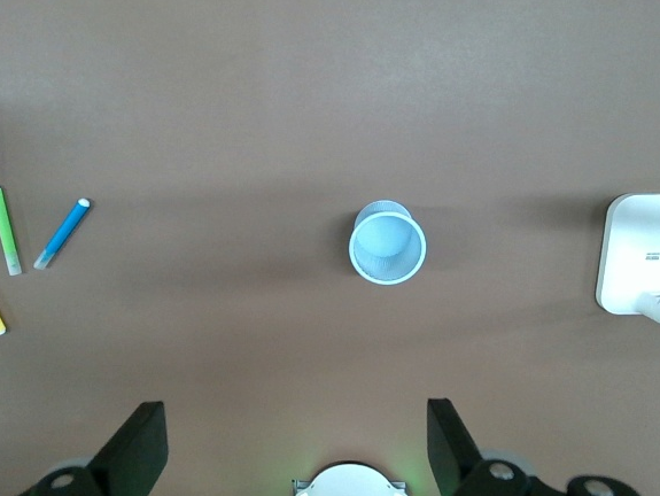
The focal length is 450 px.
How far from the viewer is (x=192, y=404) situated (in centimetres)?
71.4

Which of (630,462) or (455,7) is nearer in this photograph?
(455,7)

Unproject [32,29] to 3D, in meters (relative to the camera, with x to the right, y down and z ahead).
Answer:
(-0.386, -0.284, 0.566)

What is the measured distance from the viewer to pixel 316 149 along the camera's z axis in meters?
0.594

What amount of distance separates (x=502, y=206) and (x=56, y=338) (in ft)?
2.293

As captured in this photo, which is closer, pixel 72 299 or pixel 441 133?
pixel 441 133

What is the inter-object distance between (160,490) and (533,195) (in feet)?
2.531

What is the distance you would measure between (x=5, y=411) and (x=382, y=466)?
0.637 m

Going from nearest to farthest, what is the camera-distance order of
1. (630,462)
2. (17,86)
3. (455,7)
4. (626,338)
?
1. (455,7)
2. (17,86)
3. (626,338)
4. (630,462)

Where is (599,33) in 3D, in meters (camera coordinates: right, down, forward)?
(0.331, -0.263, 0.541)

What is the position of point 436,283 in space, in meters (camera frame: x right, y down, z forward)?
(0.153, 0.050, 0.640)

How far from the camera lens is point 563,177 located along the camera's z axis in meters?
0.591

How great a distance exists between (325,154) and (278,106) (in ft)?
0.288

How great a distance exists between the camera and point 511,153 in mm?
585

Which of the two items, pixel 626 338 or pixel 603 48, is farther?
pixel 626 338

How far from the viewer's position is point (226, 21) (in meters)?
0.555

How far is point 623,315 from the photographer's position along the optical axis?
2.104 ft

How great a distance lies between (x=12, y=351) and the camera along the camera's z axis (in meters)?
0.701

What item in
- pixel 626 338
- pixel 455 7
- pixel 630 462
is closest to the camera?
pixel 455 7

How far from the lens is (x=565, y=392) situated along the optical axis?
2.231 feet

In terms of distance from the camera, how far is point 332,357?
680 mm

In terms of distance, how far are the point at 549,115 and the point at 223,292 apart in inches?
19.99

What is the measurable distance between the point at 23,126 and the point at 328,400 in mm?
593
